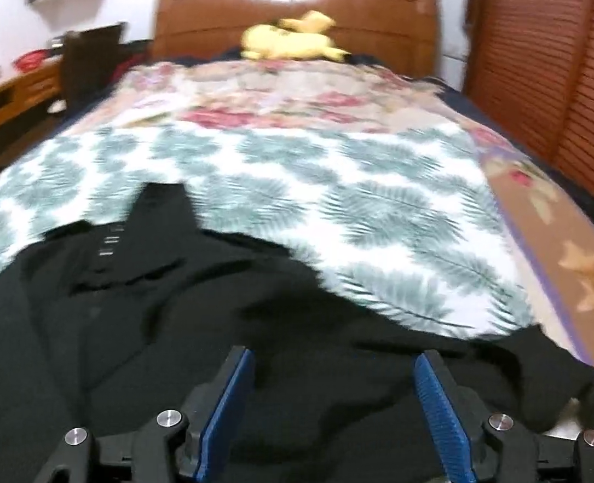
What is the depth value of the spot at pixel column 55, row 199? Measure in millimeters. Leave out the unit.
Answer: 497
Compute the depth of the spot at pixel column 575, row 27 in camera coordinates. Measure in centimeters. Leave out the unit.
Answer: 48.6
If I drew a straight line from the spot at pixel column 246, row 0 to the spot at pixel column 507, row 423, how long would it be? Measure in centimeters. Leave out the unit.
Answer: 182.6
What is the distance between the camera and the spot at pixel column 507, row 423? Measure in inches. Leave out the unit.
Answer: 2.4
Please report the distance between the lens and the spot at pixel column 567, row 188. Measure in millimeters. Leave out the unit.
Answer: 443
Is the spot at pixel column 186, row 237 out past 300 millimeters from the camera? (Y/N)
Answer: Y
